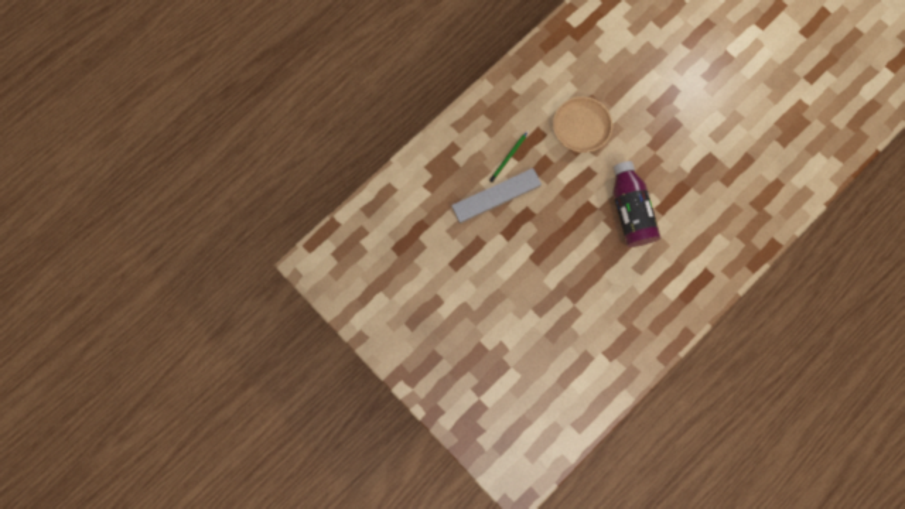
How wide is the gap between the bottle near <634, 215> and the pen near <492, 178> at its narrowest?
139 mm.

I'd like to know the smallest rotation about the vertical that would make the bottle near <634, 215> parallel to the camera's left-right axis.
78 degrees.

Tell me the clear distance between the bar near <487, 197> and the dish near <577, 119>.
58 mm.

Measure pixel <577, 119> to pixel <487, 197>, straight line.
189 mm.

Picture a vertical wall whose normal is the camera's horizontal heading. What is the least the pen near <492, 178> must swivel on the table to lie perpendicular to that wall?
40 degrees.

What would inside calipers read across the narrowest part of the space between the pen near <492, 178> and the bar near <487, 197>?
8 mm.

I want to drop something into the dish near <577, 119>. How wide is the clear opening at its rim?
85 mm.

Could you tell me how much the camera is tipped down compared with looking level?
77 degrees.

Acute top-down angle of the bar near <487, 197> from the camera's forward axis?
69 degrees.

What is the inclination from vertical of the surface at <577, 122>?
90 degrees.

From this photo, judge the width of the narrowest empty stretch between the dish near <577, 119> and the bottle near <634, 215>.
38 mm.

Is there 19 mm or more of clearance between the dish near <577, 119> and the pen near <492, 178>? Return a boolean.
True

